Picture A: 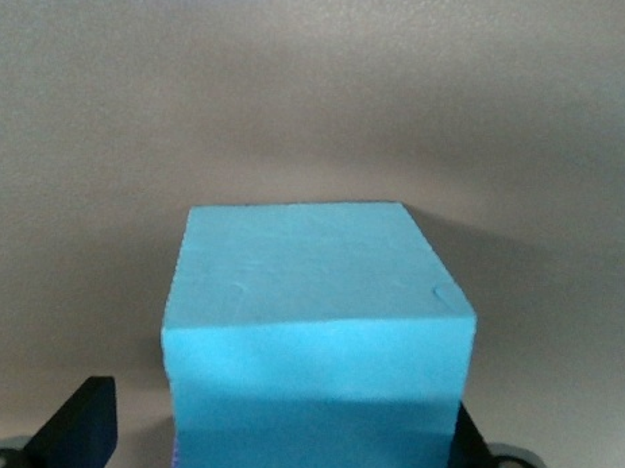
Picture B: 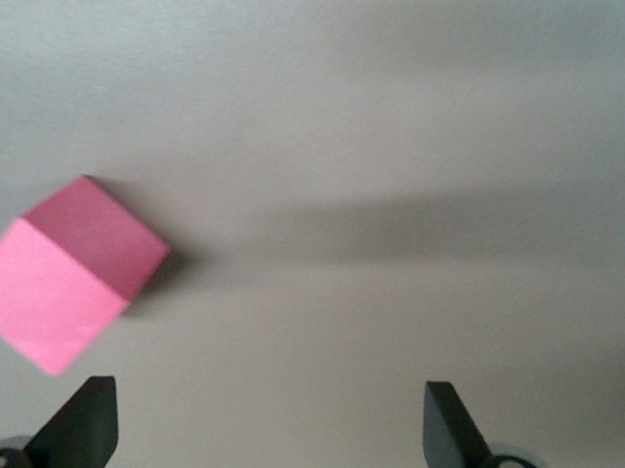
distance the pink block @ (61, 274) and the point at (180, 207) Roughly 7.0 cm
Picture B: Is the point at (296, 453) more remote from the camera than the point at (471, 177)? Yes
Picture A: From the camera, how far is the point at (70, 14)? Roughly 12.1 cm
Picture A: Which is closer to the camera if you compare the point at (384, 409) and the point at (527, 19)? The point at (384, 409)
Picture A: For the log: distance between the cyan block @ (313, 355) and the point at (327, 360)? Roughly 0.3 cm
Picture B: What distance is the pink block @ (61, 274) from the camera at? Roughly 22.7 cm
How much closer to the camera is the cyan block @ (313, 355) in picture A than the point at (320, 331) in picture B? 19.4 cm
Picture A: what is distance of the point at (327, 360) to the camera Roughly 10.6 cm
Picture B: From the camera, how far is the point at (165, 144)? Roughly 26.2 cm
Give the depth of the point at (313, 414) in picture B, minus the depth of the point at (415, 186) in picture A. 17.2 cm
